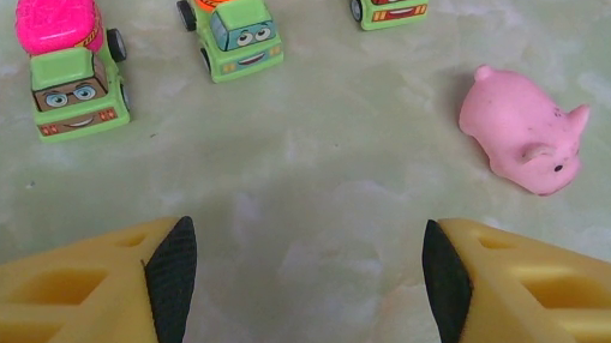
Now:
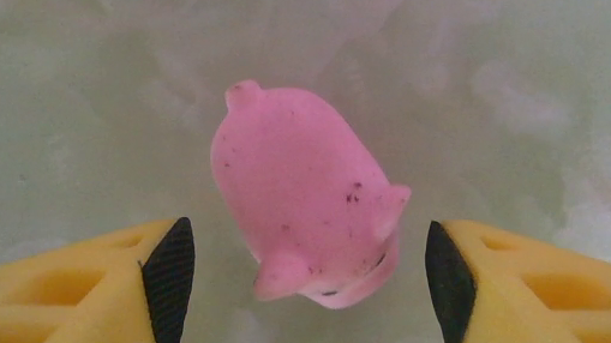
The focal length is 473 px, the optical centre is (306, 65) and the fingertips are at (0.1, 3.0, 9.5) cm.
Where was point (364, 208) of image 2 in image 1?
[565, 119]
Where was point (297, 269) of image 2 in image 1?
[542, 146]
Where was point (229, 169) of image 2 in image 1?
[491, 104]
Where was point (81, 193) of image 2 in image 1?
[373, 153]
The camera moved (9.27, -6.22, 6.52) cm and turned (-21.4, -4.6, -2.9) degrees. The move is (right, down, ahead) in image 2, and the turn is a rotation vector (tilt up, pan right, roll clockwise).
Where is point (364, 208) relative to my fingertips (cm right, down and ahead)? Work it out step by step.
In image 1: (565, 119)
Lens distortion: small
Without the rotation = (565, 119) rotated by (21.4, 4.6, 2.9) degrees = (625, -47)
Disparity in x = 625 - 364 = 261 px
Pixels from centre = 625 - 306 = 319 px
Depth = (focal length × move right - pixels from centre × move ahead) / disparity = (473 × 9.27 - 319 × 6.52) / 261 = (4384.71 - 2079.88) / 261 = 2304.83 / 261 = 8.8 cm
Right of the camera = (x - centre x) × depth / focal length = (364 - 306) × 8.8 / 473 = 1.1 cm
Down from the camera = (y - centre y) × depth / focal length = (208 - 65) × 8.8 / 473 = 2.7 cm
Offset = (right, down, depth) - fingertips = (1.1, 2.7, 8.8) - (0.1, 3.0, 9.5) = (1.0, -0.3, -0.7) cm
Between the fingers? yes
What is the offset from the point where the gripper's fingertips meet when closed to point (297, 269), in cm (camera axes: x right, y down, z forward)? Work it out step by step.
In image 1: (542, 146)
Lens distortion: small
Without the rotation = (542, 146) rotated by (21.4, 4.6, 2.9) degrees = (592, -20)
Disparity in x = 592 - 297 = 295 px
Pixels from centre = 592 - 306 = 286 px
Depth = (focal length × move right - pixels from centre × move ahead) / disparity = (473 × 9.27 - 286 × 6.52) / 295 = (4384.71 - 1864.72) / 295 = 2519.99 / 295 = 8.5 cm
Right of the camera = (x - centre x) × depth / focal length = (297 - 306) × 8.5 / 473 = -0.2 cm
Down from the camera = (y - centre y) × depth / focal length = (269 - 65) × 8.5 / 473 = 3.7 cm
Offset = (right, down, depth) - fingertips = (-0.2, 3.7, 8.5) - (0.1, 3.0, 9.5) = (-0.3, 0.7, -1.0) cm
Between the fingers? yes
